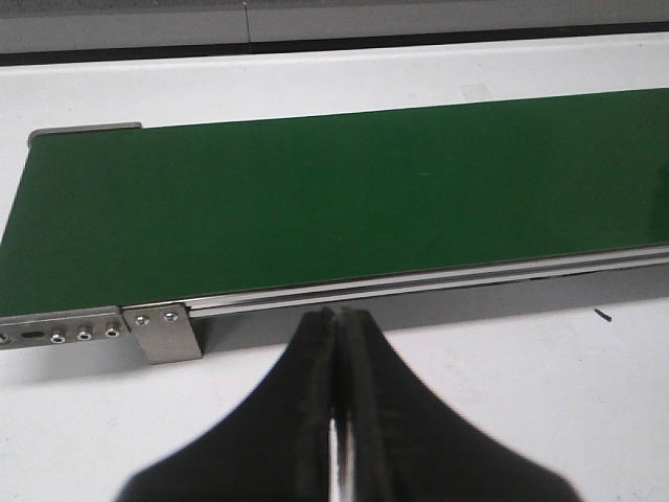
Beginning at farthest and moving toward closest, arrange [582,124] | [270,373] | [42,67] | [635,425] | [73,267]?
[42,67]
[582,124]
[635,425]
[73,267]
[270,373]

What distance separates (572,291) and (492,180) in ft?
0.366

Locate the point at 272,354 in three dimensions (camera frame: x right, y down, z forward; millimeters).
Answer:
(-43, 85, 354)

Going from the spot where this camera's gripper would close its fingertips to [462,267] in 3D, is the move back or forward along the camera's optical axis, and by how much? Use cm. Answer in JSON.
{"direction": "forward", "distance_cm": 20.0}

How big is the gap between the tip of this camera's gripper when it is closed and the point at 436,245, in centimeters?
22.0

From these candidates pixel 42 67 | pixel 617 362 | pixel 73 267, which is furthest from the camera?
pixel 42 67

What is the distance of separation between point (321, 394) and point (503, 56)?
1.908ft

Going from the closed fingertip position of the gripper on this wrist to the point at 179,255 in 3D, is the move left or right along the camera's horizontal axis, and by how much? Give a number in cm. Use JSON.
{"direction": "left", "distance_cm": 9.5}

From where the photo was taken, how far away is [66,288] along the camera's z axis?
29.7 centimetres

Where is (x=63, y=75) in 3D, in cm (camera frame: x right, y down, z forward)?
(-27.6, -15.6, 52.8)

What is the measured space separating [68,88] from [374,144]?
0.333 metres

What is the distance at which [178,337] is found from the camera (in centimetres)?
32.1

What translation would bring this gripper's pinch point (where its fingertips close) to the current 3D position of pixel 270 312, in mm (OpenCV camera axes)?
(-47, 27, 258)

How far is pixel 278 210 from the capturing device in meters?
0.340

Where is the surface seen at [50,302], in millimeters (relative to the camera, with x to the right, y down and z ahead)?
(-159, 41, 291)

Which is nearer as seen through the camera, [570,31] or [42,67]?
[42,67]

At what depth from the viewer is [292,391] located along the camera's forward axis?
7.8 cm

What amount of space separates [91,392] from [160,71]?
1.116 feet

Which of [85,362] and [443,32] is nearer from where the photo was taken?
[85,362]

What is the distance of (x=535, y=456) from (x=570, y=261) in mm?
122

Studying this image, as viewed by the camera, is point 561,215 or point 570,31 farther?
point 570,31

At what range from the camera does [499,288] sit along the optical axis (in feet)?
1.292

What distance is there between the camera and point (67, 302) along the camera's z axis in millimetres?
291

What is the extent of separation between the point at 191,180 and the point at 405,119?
0.168 m

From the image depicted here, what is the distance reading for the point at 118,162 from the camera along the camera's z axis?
362 millimetres

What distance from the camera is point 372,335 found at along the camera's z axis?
0.099 meters

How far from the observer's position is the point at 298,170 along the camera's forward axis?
36.3 centimetres
